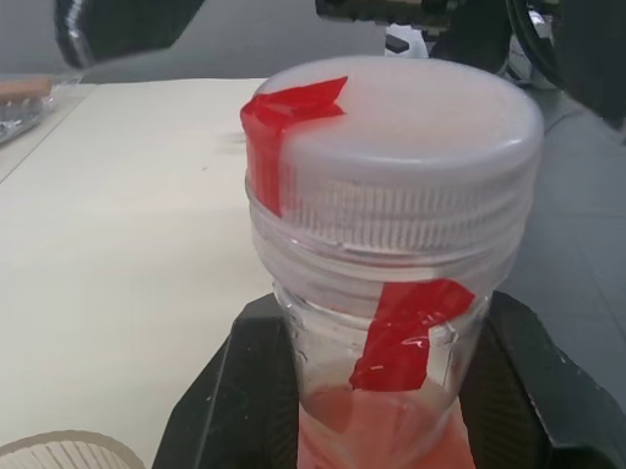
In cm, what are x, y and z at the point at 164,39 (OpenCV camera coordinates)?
(-2.7, -3.5, 8.8)

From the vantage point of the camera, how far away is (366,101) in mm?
64

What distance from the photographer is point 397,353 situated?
0.062m

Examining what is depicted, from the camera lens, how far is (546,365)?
61 mm

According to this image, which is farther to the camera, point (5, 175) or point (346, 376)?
point (5, 175)

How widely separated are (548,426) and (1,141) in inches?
22.75

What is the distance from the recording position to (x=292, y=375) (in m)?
0.073

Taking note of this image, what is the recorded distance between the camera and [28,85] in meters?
0.567

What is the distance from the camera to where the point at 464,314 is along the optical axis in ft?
0.205

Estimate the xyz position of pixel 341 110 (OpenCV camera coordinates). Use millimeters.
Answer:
(4, -15, 61)

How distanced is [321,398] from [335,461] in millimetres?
15

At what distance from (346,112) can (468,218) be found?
0.020 m

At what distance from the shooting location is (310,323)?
65 millimetres

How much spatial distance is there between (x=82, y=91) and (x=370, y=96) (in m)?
0.669

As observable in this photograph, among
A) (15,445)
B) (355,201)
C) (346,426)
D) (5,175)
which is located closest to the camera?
(355,201)

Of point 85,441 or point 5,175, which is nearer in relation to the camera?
point 85,441

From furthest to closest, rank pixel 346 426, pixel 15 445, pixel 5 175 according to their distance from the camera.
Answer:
pixel 5 175
pixel 15 445
pixel 346 426

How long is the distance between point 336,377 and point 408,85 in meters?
0.043

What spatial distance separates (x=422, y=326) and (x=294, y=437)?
0.027 m

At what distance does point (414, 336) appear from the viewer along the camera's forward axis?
0.060 m

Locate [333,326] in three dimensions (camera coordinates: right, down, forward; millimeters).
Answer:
(3, 12, 63)

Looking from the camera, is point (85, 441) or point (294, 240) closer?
point (294, 240)

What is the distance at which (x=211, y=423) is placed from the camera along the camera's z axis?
0.059m
